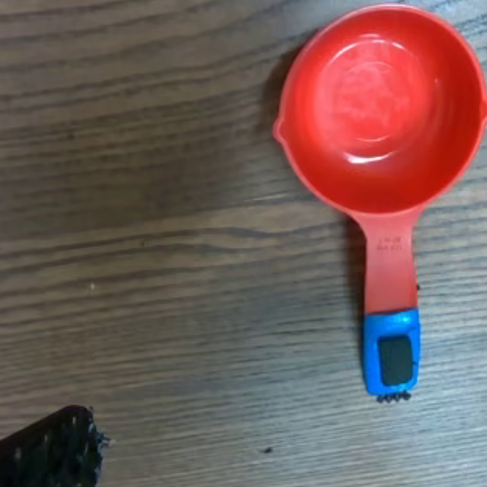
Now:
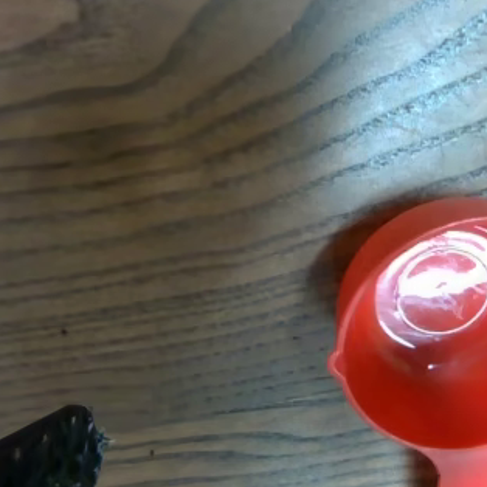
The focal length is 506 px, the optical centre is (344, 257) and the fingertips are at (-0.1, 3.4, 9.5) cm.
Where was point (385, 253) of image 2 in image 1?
[319, 45]
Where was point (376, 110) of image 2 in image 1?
out of view
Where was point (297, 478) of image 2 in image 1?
[260, 271]
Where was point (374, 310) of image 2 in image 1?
[313, 91]
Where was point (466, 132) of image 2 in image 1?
out of view
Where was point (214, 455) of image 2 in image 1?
[193, 248]
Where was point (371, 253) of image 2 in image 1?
[309, 53]
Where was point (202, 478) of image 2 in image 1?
[184, 269]
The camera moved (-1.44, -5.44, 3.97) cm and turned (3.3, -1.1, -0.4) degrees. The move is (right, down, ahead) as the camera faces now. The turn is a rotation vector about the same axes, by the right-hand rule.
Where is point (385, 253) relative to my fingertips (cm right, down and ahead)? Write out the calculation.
Match in image 1: (319, 45)
Lens distortion: small
With the camera's turn undone = (319, 45) rotated by (-3.3, 1.1, 0.4) degrees = (331, 78)
Parallax in y = 78 - 253 = -175 px
Pixels from centre = 78 - 257 = -179 px
Depth = (focal length * move down - pixels from centre * move ahead) / parallax = (506 * (-5.44) - (-179) * 3.97) / (-175) = (-2752.64 - (-710.63)) / (-175) = -2042.01 / (-175) = 11.7 cm
Right of the camera = (x - centre x) * depth / focal length = (385 - 344) * 11.7 / 506 = 0.9 cm
Down from the camera = (y - centre y) * depth / focal length = (253 - 257) * 11.7 / 506 = -0.1 cm
Offset = (right, down, depth) - fingertips = (0.9, -0.1, 11.7) - (-0.1, 3.4, 9.5) = (1.0, -3.5, 2.2) cm
If I closed now, would that point be between the fingertips? no
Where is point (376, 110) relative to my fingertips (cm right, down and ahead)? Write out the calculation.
Match in image 1: out of view, so can't triangulate
Depth by eye: about 13.1 cm
Right of the camera = (x - centre x) * depth / focal length = (376 - 344) * 13.1 / 506 = 0.8 cm
Down from the camera = (y - centre y) * depth / focal length = (110 - 257) * 13.1 / 506 = -3.8 cm
Offset = (right, down, depth) - fingertips = (0.8, -3.8, 13.1) - (-0.1, 3.4, 9.5) = (0.9, -7.2, 3.6) cm
If I closed now, would that point be between the fingertips? no
